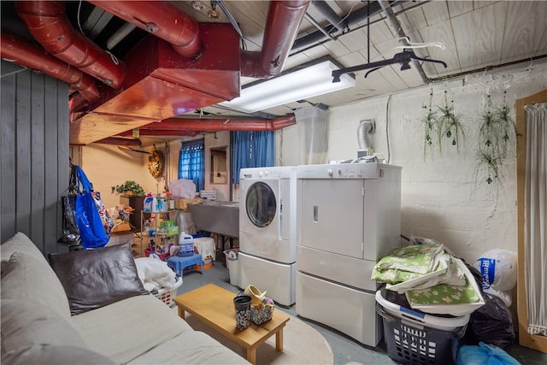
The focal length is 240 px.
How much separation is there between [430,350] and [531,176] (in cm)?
165

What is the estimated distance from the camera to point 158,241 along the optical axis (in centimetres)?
459

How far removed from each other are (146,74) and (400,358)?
9.19ft

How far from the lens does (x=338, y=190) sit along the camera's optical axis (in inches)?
89.1

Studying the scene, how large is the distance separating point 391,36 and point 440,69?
36.4 inches

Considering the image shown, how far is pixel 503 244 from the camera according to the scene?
227 cm

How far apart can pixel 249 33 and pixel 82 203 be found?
1969 mm

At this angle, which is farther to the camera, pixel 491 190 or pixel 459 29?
pixel 491 190

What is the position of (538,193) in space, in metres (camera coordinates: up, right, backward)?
(-0.09, 2.19, -2.02)

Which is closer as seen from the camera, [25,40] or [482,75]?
[25,40]

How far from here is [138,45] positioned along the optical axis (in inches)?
70.1

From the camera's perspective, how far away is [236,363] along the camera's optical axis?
47.9 inches

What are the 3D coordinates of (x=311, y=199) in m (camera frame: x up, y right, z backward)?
(-0.17, 0.38, -2.45)

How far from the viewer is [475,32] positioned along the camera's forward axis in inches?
67.8

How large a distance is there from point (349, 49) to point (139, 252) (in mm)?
4695

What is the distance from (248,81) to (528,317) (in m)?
3.22

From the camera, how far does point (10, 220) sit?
5.87 ft

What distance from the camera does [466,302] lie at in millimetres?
1613

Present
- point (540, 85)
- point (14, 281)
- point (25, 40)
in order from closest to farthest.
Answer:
point (14, 281), point (25, 40), point (540, 85)

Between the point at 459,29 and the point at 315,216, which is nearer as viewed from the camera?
the point at 459,29

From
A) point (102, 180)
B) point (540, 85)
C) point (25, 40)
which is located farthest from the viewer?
point (102, 180)

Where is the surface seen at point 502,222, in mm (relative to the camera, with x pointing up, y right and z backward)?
(-375, 2143, -2279)

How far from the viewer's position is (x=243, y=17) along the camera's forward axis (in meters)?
1.57
